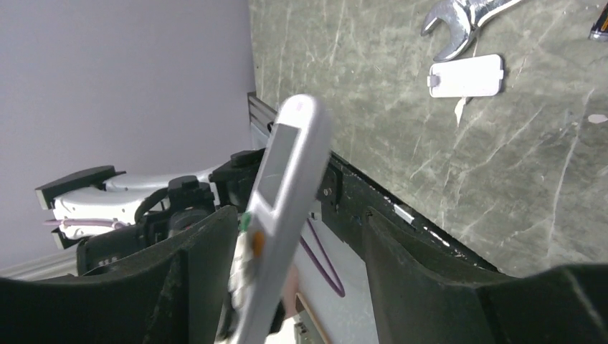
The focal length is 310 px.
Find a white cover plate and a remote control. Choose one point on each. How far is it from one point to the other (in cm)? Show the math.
White cover plate: at (466, 75), depth ≈ 23.1 cm
Remote control: at (285, 193), depth ≈ 12.7 cm
Gap across the image ≈ 15.0 cm
Depth gap = 23.1 − 12.7 = 10.4 cm
Straight-line distance = √(gap across the image² + depth gap²) = √(15.0² + 10.4²) = 18.3 cm
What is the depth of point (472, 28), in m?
0.214
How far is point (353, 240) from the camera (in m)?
0.444
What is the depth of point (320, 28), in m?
0.397
